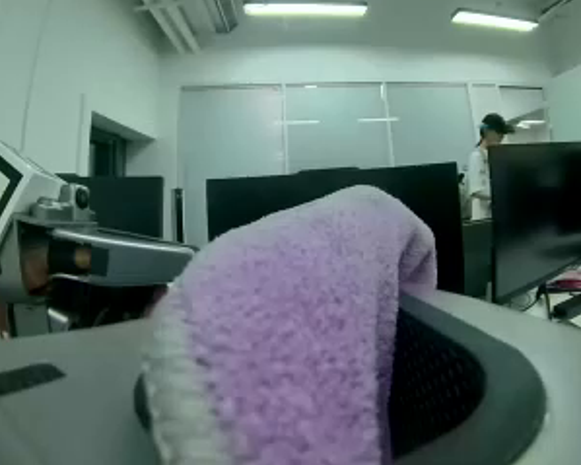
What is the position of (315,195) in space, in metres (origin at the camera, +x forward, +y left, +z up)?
(0.611, -0.052, 0.075)

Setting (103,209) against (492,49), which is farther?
(492,49)

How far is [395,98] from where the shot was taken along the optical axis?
3.027 meters

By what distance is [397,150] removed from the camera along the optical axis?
3113 millimetres

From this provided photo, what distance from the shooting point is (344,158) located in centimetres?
313.3

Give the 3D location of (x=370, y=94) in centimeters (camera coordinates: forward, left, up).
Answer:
(302.8, -90.4, 156.3)

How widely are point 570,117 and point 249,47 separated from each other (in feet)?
14.586

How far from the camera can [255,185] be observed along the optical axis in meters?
0.636

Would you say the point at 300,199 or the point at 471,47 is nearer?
the point at 300,199

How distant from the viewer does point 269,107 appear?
307.2 centimetres

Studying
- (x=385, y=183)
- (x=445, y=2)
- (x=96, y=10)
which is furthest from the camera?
(x=445, y=2)

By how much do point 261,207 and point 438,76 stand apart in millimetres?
3512

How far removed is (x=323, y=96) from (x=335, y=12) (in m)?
0.968

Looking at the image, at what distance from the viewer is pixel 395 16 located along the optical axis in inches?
112.67

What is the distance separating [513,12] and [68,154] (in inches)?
217.30

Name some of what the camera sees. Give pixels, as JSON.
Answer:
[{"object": "cloth", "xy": [284, 392]}]

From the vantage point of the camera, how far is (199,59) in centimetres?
299.5

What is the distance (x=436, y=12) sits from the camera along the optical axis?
2.827m
